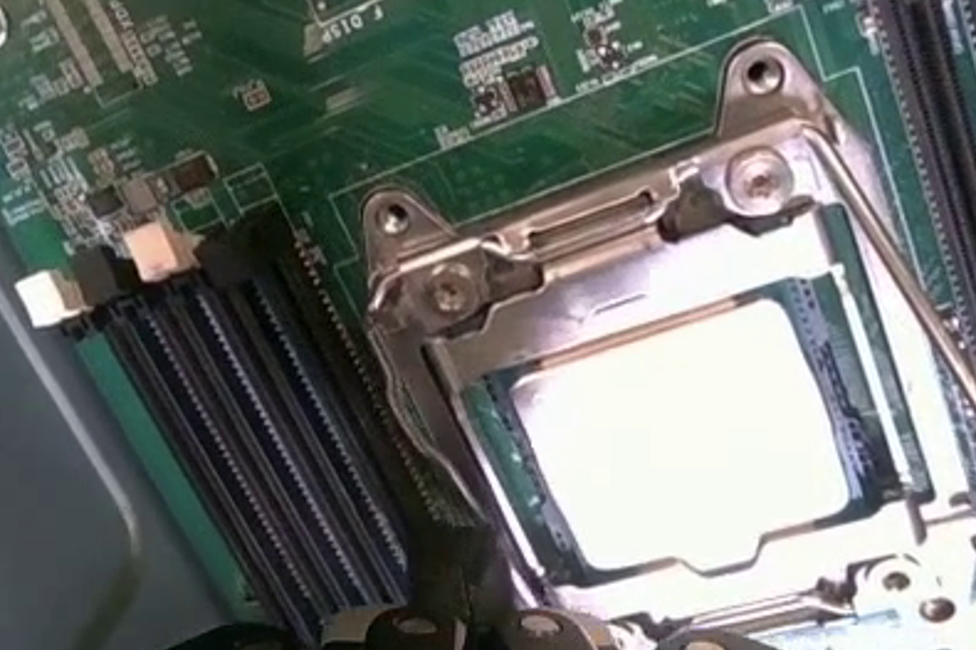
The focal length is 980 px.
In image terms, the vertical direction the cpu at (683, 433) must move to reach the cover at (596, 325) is up.
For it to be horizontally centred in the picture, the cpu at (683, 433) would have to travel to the left.
